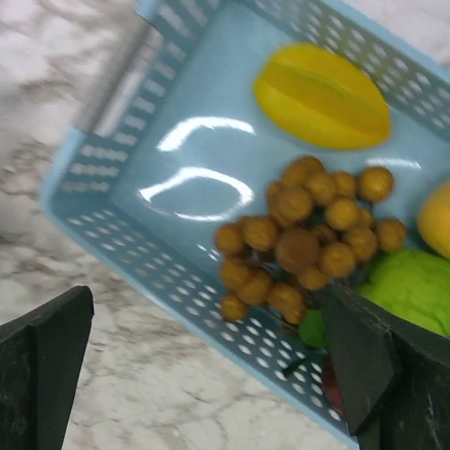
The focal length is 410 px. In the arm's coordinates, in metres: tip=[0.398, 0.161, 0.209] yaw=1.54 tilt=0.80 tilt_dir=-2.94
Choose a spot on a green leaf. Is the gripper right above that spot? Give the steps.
Green leaf: pixel (311, 329)
Spot straight below the gripper: (253, 251)
Error right in the image: about 0.038 m
Error up in the image: about -0.056 m
Image right, in the arm's axes = (cos(yaw), sin(yaw)) = (cos(1.54), sin(1.54)) = (0.031, 1.000)
Image up, in the arm's axes = (-sin(yaw), cos(yaw)) = (-1.000, 0.031)
Move = error right * image right + error up * image up = 0.038 * (0.031, 1.000) + (-0.056) * (-1.000, 0.031) = (0.057, 0.036) m
New position = tip + move = (0.398, 0.161) + (0.057, 0.036) = (0.455, 0.197) m
Length of the move = sqrt(0.057^2 + 0.036^2) = 0.067 m
Lined up (within 0.02 m)? 0.067 >= 0.02, so no
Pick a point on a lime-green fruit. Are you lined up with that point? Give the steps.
Lime-green fruit: pixel (419, 286)
Spot straight below the gripper: (253, 251)
Error right in the image: about 0.105 m
Error up in the image: about -0.023 m
Image right, in the arm's axes = (cos(yaw), sin(yaw)) = (cos(1.54), sin(1.54)) = (0.031, 1.000)
Image up, in the arm's axes = (-sin(yaw), cos(yaw)) = (-1.000, 0.031)
Move = error right * image right + error up * image up = 0.105 * (0.031, 1.000) + (-0.023) * (-1.000, 0.031) = (0.026, 0.104) m
New position = tip + move = (0.398, 0.161) + (0.026, 0.104) = (0.424, 0.265) m
Length of the move = sqrt(0.026^2 + 0.104^2) = 0.107 m
Lined up (within 0.02 m)? 0.107 >= 0.02, so no
